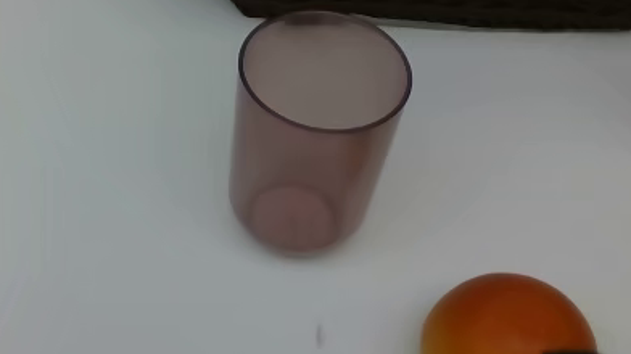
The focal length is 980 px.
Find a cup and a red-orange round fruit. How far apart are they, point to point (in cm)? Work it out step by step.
Cup: pixel (322, 94), depth: about 44.0 cm
Red-orange round fruit: pixel (488, 332), depth: about 38.8 cm
Offset in the image plane: about 11.2 cm
Depth offset = 44.0 - 38.8 = 5.2 cm
Distance = sqrt(offset in the image plane^2 + depth offset^2) = sqrt(11.2^2 + 5.2^2) = 12.3 cm
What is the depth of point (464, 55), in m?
0.553
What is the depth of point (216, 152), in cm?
49.8
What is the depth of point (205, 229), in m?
0.467
